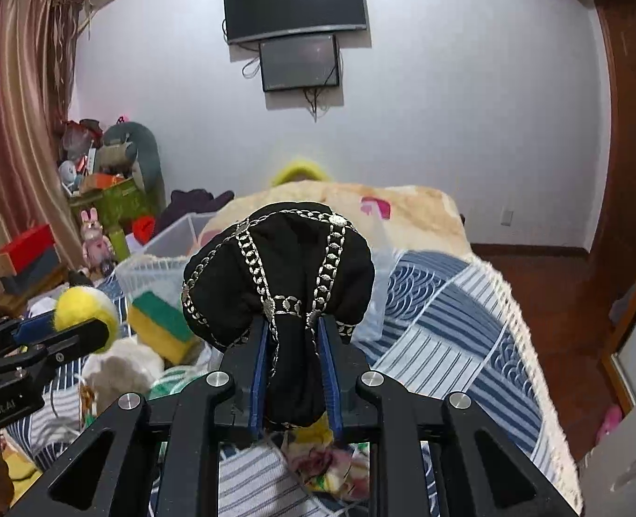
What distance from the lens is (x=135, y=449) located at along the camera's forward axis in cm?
4.8

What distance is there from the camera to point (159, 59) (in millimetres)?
1230

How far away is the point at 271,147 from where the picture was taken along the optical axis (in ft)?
4.877

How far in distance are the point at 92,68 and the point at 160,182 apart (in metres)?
1.087

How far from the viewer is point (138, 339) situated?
226 mm

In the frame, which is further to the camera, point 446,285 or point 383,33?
point 383,33

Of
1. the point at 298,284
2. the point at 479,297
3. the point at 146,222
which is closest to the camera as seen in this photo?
the point at 298,284

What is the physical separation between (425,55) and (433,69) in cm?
8.6

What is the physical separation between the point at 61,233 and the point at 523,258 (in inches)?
116.14

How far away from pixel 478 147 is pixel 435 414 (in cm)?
167.3

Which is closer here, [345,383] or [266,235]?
[345,383]

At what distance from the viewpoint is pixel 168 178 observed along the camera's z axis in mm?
1623

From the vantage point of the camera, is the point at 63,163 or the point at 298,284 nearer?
the point at 298,284

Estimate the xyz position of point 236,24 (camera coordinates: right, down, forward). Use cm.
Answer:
(-38.6, -121.7, 108.6)

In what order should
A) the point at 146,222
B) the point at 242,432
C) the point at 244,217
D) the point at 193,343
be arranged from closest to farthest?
the point at 242,432
the point at 193,343
the point at 244,217
the point at 146,222

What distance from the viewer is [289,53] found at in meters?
1.154

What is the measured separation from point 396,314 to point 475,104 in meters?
1.525

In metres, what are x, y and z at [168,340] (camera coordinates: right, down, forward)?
(-0.121, 0.068, 0.209)

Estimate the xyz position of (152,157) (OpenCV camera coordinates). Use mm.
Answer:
(-980, -608, 1450)

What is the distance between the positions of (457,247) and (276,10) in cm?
137.7

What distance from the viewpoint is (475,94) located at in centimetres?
119.4

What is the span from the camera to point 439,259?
0.310 metres

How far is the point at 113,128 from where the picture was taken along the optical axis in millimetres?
1379
